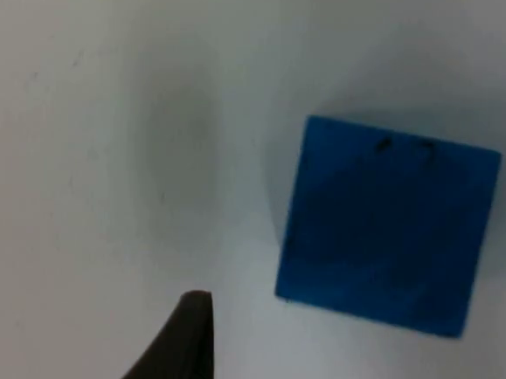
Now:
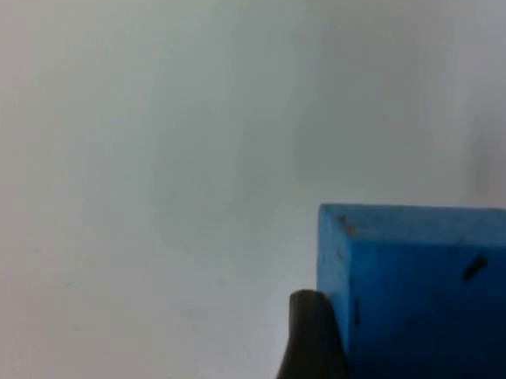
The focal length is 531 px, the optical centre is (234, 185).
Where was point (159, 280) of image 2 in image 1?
[86, 212]
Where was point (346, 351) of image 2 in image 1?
on the gripper
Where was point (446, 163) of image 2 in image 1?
[438, 31]
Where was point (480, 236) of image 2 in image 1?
on the gripper
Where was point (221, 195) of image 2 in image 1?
[152, 98]
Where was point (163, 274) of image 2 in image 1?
[91, 204]
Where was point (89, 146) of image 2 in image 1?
out of view
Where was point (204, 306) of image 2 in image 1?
[145, 239]
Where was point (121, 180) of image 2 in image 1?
[21, 89]
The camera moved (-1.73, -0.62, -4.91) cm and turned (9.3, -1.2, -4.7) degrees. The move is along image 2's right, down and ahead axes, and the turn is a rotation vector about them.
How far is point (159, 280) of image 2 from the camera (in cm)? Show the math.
Same point in image 1: (86, 212)
Lens distortion: small
Corrected for the turn = (86, 212) rotated by (-9.3, 1.2, 4.7) degrees = (90, 287)
Parallax in x = 90 - 159 = -69 px
Pixels from centre = 90 - 234 = -144 px
Depth = (focal length * move right - pixels from centre * move ahead) / parallax = (531 * (-1.73) - (-144) * (-4.91)) / (-69) = (-918.63 - 707.04) / (-69) = -1625.67 / (-69) = 23.6 cm
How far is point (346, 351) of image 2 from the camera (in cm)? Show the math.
Same point in image 1: it moves with the camera, so can't triangulate
Depth ≈ 9.8 cm
